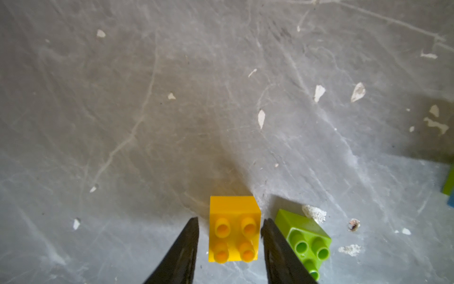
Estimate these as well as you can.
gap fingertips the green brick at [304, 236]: 50 mm.
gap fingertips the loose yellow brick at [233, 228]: 5 mm.
